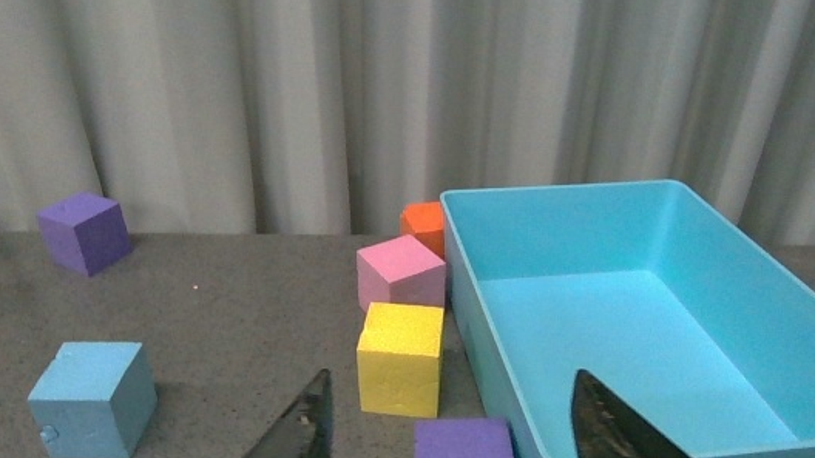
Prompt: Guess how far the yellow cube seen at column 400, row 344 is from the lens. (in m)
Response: 0.439 m

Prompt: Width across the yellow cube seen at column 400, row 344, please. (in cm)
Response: 6.0 cm

